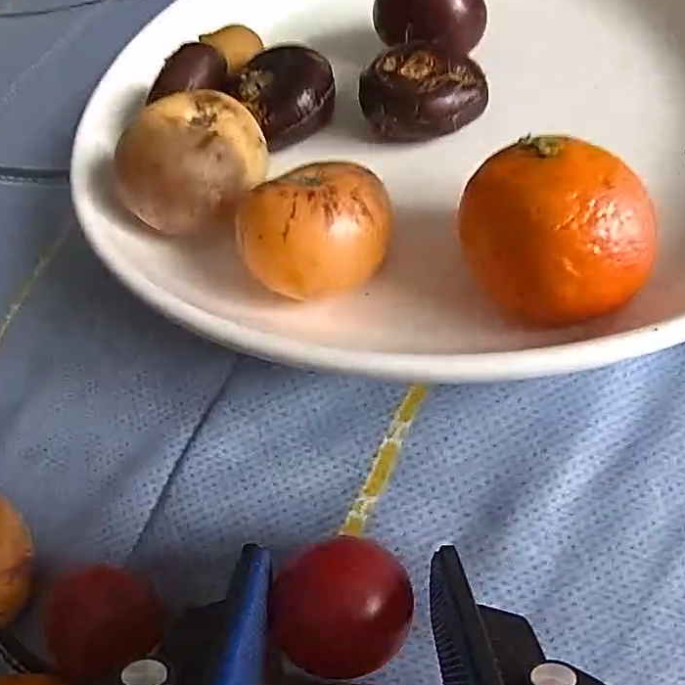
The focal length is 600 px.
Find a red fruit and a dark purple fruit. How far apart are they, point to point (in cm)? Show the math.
Red fruit: pixel (342, 603), depth: about 11.0 cm
Dark purple fruit: pixel (430, 3), depth: about 16.7 cm
Difference in the image plane: about 17.5 cm
Depth difference = 16.7 - 11.0 = 5.7 cm
Distance = sqrt(difference in the image plane^2 + depth difference^2) = sqrt(17.5^2 + 5.7^2) = 18.4 cm
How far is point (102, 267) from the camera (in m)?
0.198
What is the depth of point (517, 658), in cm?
8.2
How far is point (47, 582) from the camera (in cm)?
15.3
